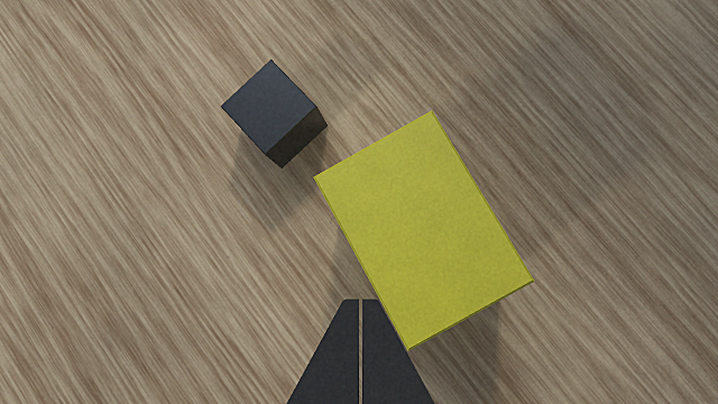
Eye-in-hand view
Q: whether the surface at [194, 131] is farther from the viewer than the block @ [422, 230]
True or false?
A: True.
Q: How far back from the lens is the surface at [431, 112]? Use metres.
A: 0.15 metres.
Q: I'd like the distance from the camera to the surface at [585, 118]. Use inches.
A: 8 inches.
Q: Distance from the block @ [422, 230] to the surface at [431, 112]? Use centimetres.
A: 3 centimetres.
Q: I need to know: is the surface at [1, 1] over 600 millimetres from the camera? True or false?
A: False.
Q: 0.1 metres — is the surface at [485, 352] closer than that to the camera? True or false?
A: False.
